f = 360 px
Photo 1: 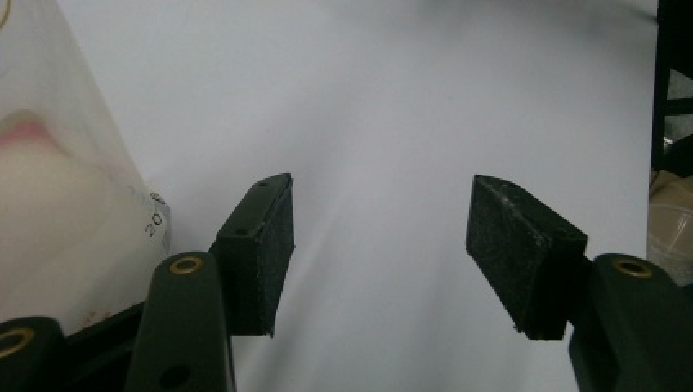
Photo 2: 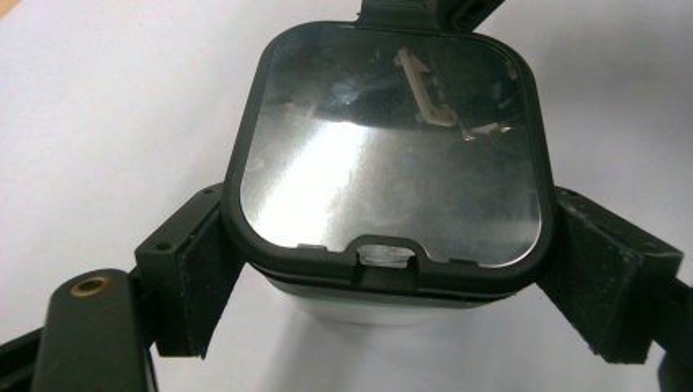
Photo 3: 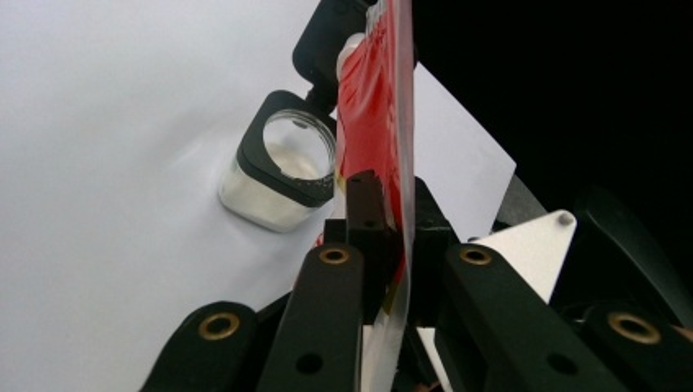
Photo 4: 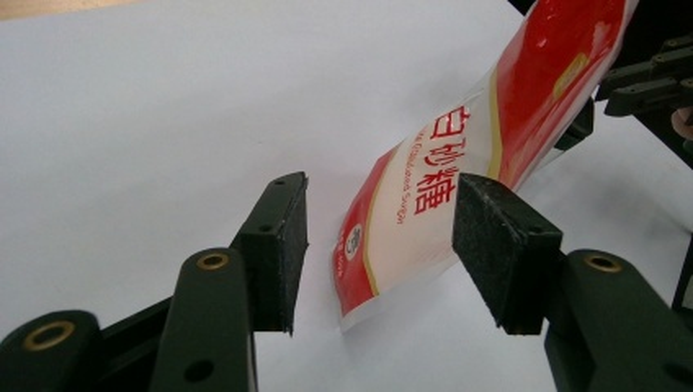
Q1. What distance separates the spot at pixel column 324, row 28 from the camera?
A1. 14.2 in

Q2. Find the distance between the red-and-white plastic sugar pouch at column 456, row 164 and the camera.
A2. 6.3 in

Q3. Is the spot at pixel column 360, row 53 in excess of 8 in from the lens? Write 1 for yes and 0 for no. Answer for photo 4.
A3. 1

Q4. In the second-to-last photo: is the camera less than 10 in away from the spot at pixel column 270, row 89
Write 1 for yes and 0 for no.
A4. 0

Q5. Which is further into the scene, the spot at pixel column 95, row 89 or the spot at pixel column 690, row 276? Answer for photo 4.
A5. the spot at pixel column 690, row 276

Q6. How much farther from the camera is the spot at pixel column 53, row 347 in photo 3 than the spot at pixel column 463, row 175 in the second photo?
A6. 5.1 in

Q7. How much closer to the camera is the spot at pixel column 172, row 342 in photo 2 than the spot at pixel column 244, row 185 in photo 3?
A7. 7.0 in

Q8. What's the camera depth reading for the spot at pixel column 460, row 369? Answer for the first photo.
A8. 6.2 in

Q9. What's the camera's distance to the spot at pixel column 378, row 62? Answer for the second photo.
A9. 3.5 in

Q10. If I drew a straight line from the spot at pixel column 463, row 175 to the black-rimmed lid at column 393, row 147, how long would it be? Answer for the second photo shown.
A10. 0.7 in

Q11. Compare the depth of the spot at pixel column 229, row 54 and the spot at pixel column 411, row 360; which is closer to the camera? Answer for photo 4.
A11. the spot at pixel column 411, row 360

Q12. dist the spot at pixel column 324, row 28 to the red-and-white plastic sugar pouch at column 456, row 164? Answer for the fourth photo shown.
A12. 10.4 in

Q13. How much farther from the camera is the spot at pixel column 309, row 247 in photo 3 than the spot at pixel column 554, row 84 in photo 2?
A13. 4.5 in

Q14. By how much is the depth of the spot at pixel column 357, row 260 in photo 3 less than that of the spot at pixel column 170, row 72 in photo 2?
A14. 5.2 in

